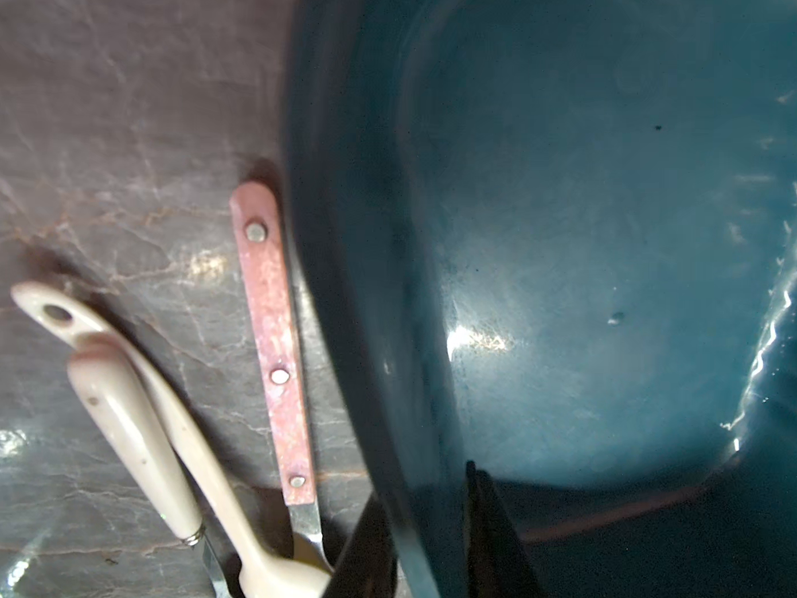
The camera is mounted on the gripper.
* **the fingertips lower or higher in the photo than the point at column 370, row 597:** higher
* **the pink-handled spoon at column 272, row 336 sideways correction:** left by 50 millimeters
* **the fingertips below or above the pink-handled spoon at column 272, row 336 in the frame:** below
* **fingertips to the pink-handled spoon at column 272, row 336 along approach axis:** 35 millimeters
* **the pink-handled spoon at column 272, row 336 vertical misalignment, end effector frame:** up by 19 millimeters
